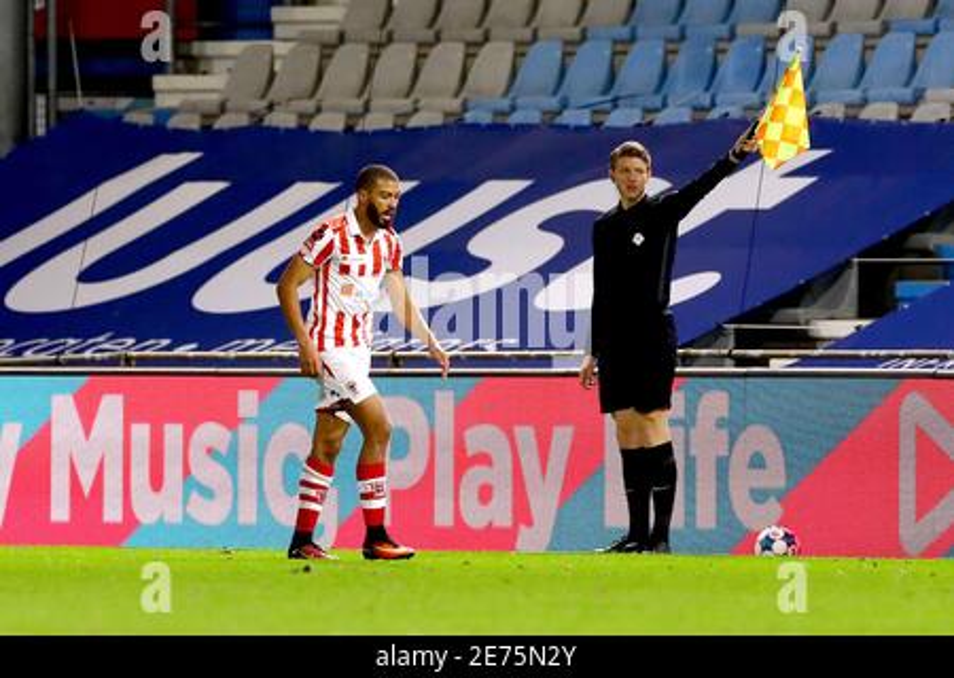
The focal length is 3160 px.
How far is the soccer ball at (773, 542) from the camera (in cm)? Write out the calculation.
Endpoints: (754, 543), (798, 543)
Actual size ≈ 20.2 cm
Size in the image = 798 - 754 = 44 px
Distance from the camera = focal length · actual size / size in the image = 3160 · 20.2 / 44 = 1450.7 cm
